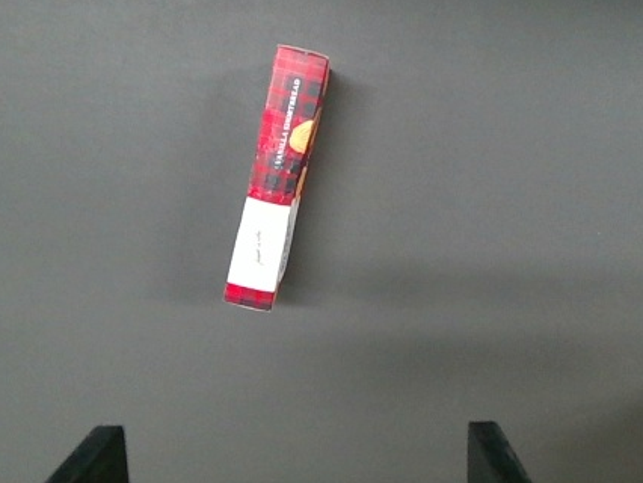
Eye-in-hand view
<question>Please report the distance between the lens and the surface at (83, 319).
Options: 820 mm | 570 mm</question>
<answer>570 mm</answer>
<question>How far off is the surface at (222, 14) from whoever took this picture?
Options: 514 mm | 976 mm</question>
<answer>514 mm</answer>
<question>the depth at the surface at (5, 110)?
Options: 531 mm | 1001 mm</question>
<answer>531 mm</answer>
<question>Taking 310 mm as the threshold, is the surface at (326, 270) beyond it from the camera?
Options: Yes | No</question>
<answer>Yes</answer>
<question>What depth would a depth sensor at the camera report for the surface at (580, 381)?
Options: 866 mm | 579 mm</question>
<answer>579 mm</answer>
